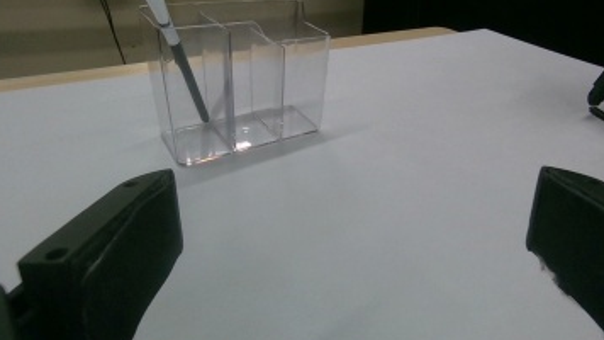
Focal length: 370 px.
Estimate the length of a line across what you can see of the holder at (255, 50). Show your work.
True size ≈ 11.5 cm
Edge pixels: (231, 2), (252, 147)
Apparent size = √((252 - 231)² + (147 - 2)²) = 147 px
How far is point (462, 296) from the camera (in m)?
0.199
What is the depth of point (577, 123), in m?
0.389
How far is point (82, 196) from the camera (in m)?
0.239
